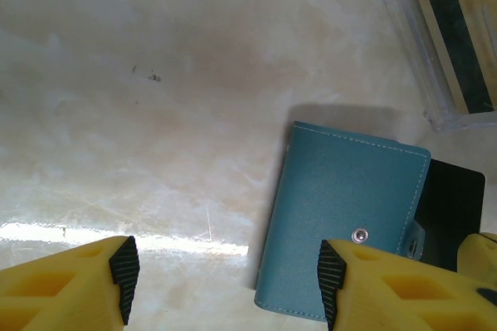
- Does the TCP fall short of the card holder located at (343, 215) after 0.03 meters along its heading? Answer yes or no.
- Yes
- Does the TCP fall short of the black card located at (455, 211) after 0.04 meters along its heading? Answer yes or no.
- Yes
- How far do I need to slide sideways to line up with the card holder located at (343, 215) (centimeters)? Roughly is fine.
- Right: 6 centimeters
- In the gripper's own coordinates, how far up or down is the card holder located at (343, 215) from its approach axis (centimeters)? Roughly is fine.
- Down: 4 centimeters
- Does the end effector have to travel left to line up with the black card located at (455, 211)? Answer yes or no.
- No
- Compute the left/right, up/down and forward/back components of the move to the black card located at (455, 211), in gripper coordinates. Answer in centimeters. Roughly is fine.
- Right: 13 centimeters, down: 5 centimeters and forward: 8 centimeters
